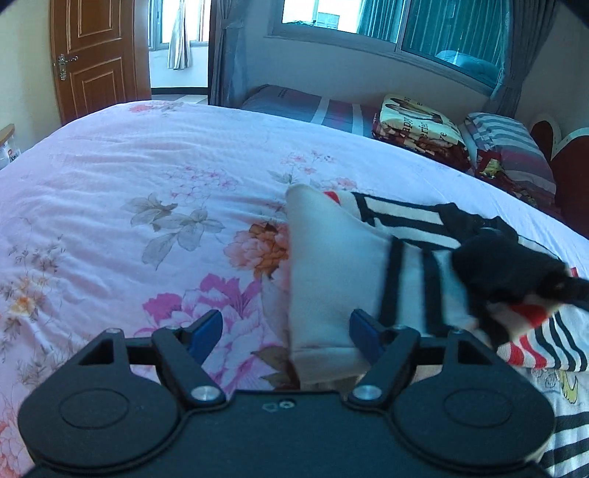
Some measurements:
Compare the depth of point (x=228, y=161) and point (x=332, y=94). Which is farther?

point (x=332, y=94)

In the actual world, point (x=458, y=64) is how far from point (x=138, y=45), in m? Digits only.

2.58

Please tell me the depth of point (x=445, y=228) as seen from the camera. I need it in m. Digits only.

0.31

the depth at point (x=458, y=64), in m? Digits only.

1.45

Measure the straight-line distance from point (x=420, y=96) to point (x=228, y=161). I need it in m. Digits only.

1.70

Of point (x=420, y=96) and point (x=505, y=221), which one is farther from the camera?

point (x=420, y=96)

